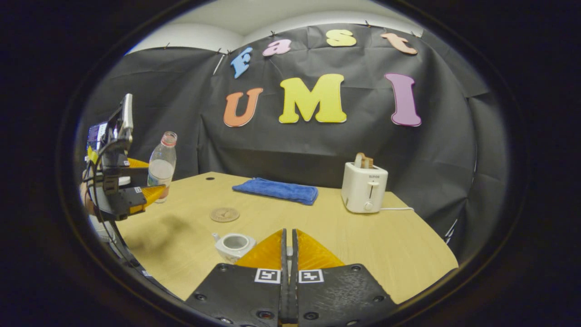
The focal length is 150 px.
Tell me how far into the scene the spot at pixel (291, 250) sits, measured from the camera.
About 9.8 cm
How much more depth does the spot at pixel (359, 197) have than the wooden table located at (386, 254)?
About 19.5 cm
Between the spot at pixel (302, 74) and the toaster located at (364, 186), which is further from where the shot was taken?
The spot at pixel (302, 74)
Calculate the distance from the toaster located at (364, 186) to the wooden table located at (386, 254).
About 23.4 cm
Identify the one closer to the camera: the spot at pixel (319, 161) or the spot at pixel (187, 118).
The spot at pixel (319, 161)
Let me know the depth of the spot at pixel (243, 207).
About 45.0 cm
